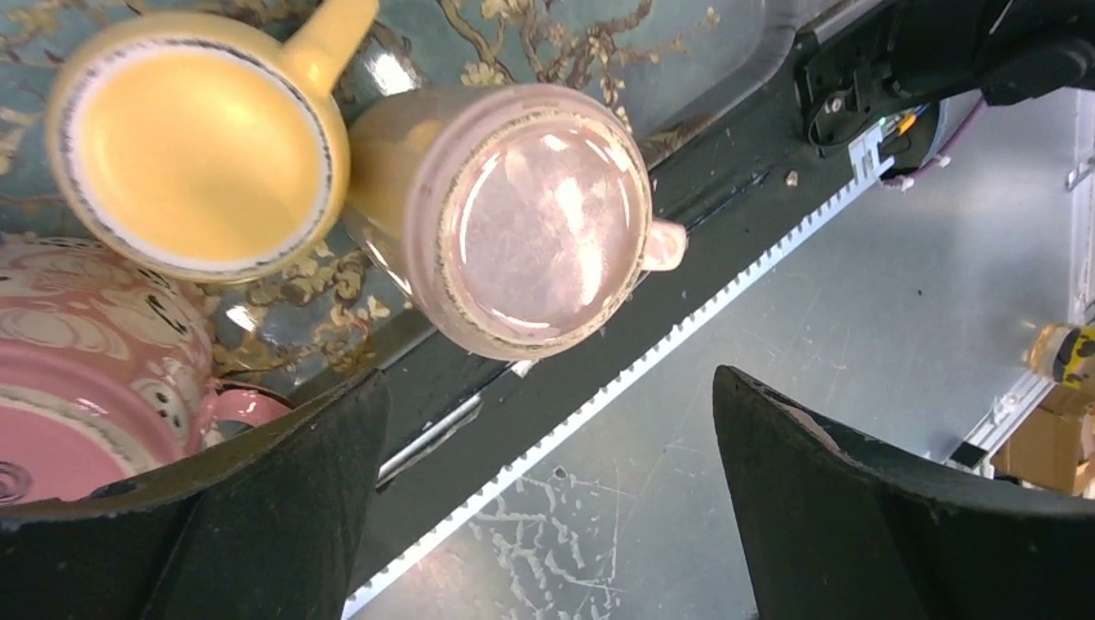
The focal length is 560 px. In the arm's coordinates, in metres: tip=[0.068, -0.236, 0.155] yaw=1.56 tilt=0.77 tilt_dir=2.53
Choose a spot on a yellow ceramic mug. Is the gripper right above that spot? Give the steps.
Yellow ceramic mug: at (195, 129)
Spot straight below the gripper: (507, 352)
Error right in the image ~ -0.073 m
Error up in the image ~ 0.064 m
Image right, in the arm's axes = (cos(yaw), sin(yaw)) = (cos(1.56), sin(1.56)) = (0.011, 1.000)
Image up, in the arm's axes = (-sin(yaw), cos(yaw)) = (-1.000, 0.011)
Move = error right * image right + error up * image up = -0.073 * (0.011, 1.000) + 0.064 * (-1.000, 0.011) = (-0.065, -0.072) m
Goal = tip + move = (0.068, -0.236) + (-0.065, -0.072) = (0.003, -0.308) m
Distance to move = sqrt((-0.065)**2 + (-0.072)**2) = 0.097 m
Lined up (within 0.02 m)? 0.097 >= 0.02, so no
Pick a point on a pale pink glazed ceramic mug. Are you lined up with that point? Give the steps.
Pale pink glazed ceramic mug: at (111, 397)
Spot straight below the gripper: (507, 352)
Error right in the image ~ -0.097 m
Error up in the image ~ 0.006 m, ignoring height (the point only appears below the landing spot because of the viewpoint)
Image right, in the arm's axes = (cos(yaw), sin(yaw)) = (cos(1.56), sin(1.56)) = (0.011, 1.000)
Image up, in the arm's axes = (-sin(yaw), cos(yaw)) = (-1.000, 0.011)
Move = error right * image right + error up * image up = -0.097 * (0.011, 1.000) + 0.006 * (-1.000, 0.011) = (-0.007, -0.097) m
Goal = tip + move = (0.068, -0.236) + (-0.007, -0.097) = (0.061, -0.333) m
Distance to move = sqrt((-0.007)**2 + (-0.097)**2) = 0.097 m
Lined up (within 0.02 m)? 0.097 >= 0.02, so no
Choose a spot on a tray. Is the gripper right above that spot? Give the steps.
Tray: at (663, 57)
Spot straight below the gripper: (507, 352)
Error right in the image ~ 0.145 m
Error up in the image ~ 0.110 m
Image right, in the arm's axes = (cos(yaw), sin(yaw)) = (cos(1.56), sin(1.56)) = (0.011, 1.000)
Image up, in the arm's axes = (-sin(yaw), cos(yaw)) = (-1.000, 0.011)
Move = error right * image right + error up * image up = 0.145 * (0.011, 1.000) + 0.110 * (-1.000, 0.011) = (-0.108, 0.146) m
Goal = tip + move = (0.068, -0.236) + (-0.108, 0.146) = (-0.040, -0.090) m
Distance to move = sqrt((-0.108)**2 + 0.146**2) = 0.182 m
Lined up (within 0.02 m)? 0.182 >= 0.02, so no
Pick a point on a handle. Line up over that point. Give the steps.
Handle: at (666, 238)
Spot straight below the gripper: (507, 352)
Error right in the image ~ 0.075 m
Error up in the image ~ 0.028 m
Image right, in the arm's axes = (cos(yaw), sin(yaw)) = (cos(1.56), sin(1.56)) = (0.011, 1.000)
Image up, in the arm's axes = (-sin(yaw), cos(yaw)) = (-1.000, 0.011)
Move = error right * image right + error up * image up = 0.075 * (0.011, 1.000) + 0.028 * (-1.000, 0.011) = (-0.027, 0.075) m
Goal = tip + move = (0.068, -0.236) + (-0.027, 0.075) = (0.041, -0.161) m
Distance to move = sqrt((-0.027)**2 + 0.075**2) = 0.080 m
Lined up before moving (within 0.02 m)? 0.080 >= 0.02, so no
